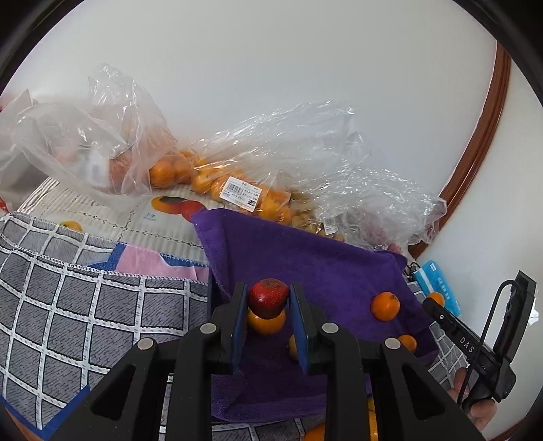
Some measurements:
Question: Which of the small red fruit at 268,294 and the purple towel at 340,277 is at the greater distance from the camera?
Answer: the purple towel

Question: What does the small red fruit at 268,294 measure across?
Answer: 0.020 meters

